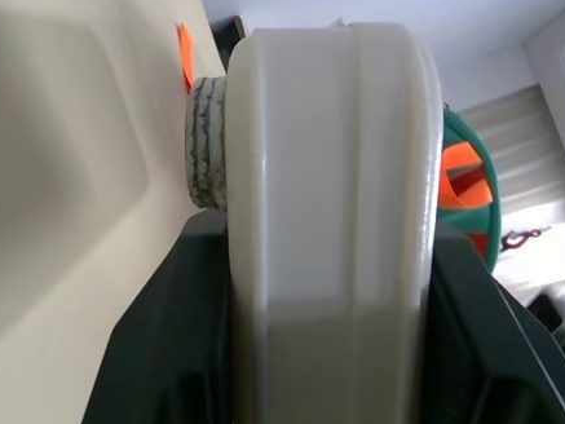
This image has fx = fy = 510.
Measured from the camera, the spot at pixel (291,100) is 6.3 cm away.
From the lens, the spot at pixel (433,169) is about 6.4 cm away.
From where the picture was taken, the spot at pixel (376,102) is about 6.3 cm away.
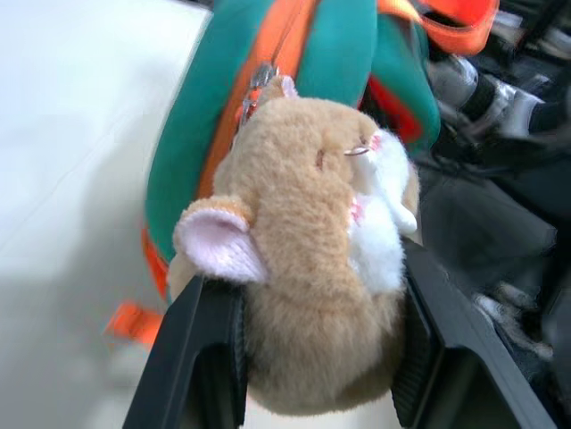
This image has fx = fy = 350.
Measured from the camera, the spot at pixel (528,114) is 35.7 cm away.
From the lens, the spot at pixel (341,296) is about 6.4 cm away.
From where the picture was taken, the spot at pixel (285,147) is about 7.5 cm away.
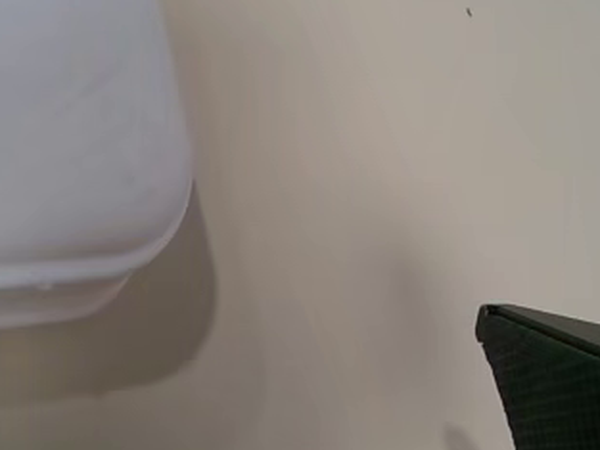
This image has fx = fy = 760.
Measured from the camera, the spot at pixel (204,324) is 11.2 cm away.
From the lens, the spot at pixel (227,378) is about 11.0 cm away.
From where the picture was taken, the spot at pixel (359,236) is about 12.9 cm away.
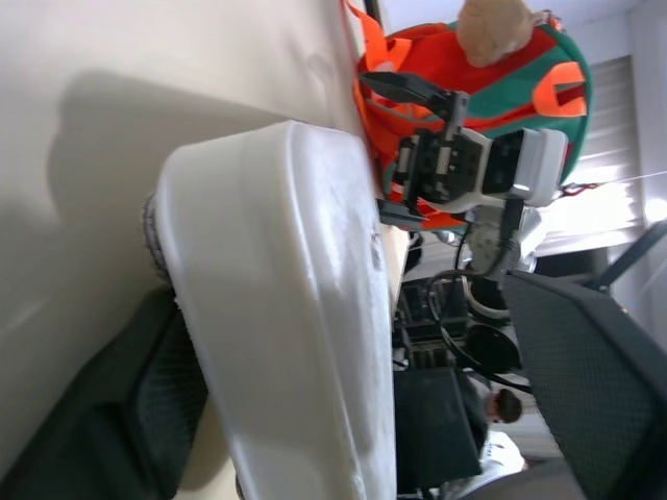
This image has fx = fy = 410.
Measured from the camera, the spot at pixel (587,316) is 6.8 cm away.
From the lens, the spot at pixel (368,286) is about 8.4 cm away.
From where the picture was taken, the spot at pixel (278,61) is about 21.0 cm away.
